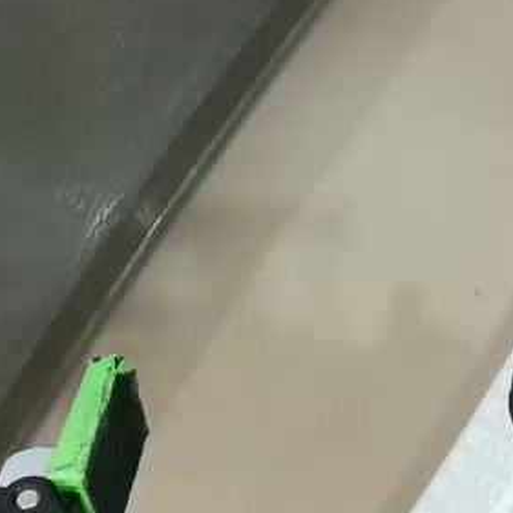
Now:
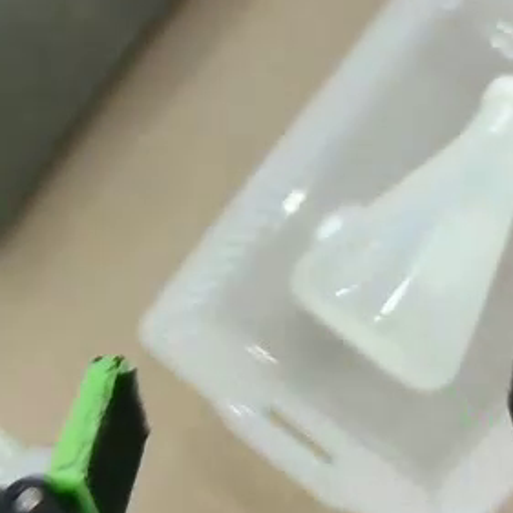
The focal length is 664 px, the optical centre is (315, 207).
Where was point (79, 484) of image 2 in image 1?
on the gripper
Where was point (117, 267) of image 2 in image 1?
[242, 487]
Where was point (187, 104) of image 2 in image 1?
[341, 203]
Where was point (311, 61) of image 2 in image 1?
out of view
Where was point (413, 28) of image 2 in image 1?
out of view
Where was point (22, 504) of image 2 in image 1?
on the gripper
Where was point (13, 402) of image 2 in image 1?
out of view
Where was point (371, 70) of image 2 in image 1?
out of view
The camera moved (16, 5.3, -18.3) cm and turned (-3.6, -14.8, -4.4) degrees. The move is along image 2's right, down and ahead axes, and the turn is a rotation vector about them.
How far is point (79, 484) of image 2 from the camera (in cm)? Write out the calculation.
Same point in image 1: it moves with the camera, so can't triangulate
Depth by eye: about 10.4 cm
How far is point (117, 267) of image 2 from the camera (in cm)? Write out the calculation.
Same point in image 1: (242, 487)
Lens distortion: too large to triangulate
Depth by eye: about 43.1 cm
